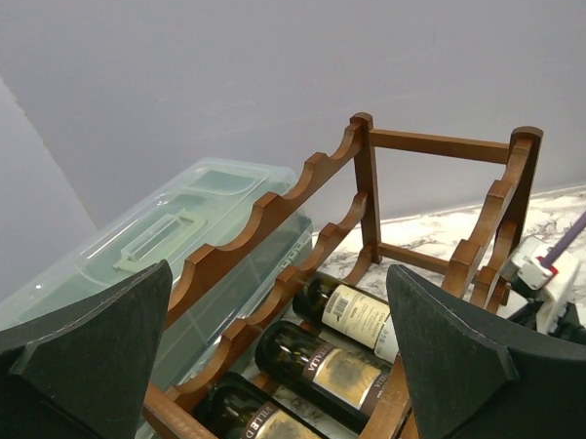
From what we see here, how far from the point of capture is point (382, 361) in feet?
1.547

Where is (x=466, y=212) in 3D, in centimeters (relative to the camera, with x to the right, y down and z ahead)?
(33.8, -1.4, 74.0)

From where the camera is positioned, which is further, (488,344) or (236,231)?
(236,231)

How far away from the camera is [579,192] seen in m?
0.721

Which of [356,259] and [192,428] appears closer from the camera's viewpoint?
[192,428]

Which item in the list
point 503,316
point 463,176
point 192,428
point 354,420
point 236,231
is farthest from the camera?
point 463,176

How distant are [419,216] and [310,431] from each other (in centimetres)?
49.3

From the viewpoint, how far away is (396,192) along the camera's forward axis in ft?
2.442

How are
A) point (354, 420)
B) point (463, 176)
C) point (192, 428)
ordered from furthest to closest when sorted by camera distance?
point (463, 176), point (354, 420), point (192, 428)

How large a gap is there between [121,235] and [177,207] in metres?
0.082

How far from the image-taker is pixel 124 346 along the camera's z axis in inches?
4.24

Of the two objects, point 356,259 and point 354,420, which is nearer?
point 354,420

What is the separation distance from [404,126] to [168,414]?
1.907 ft

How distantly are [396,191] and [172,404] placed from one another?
591 millimetres

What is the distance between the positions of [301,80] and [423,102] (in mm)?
211

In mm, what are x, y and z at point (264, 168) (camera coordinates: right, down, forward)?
(-42, -77, 575)

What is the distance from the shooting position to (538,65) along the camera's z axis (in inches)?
24.38

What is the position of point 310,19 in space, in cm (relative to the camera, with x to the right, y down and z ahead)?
(2.6, -29.8, 56.9)

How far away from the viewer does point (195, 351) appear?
0.432 meters

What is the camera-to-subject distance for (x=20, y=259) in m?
0.535

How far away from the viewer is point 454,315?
3.62 inches

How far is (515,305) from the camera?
0.545 metres

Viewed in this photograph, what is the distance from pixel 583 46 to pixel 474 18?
19.4 centimetres
